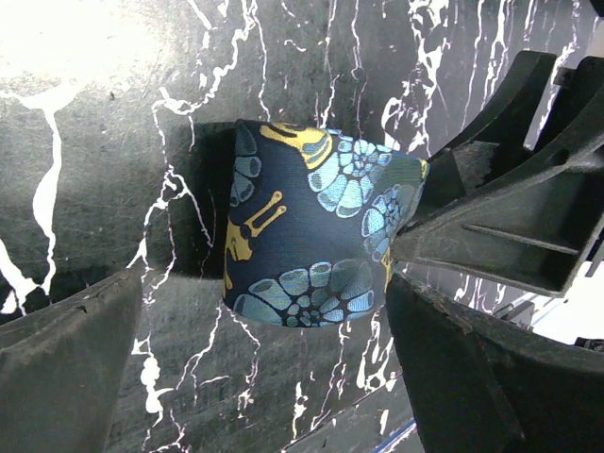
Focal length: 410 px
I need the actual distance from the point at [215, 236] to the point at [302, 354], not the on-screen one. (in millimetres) 105 millimetres
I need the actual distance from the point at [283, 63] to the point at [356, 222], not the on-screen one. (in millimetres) 86 millimetres
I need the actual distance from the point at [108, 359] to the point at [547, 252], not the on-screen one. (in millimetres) 198 millimetres
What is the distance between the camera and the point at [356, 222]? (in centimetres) 14.8 centimetres
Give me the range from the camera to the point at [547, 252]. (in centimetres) 20.4 centimetres
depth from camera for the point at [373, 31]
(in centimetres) 22.4 centimetres
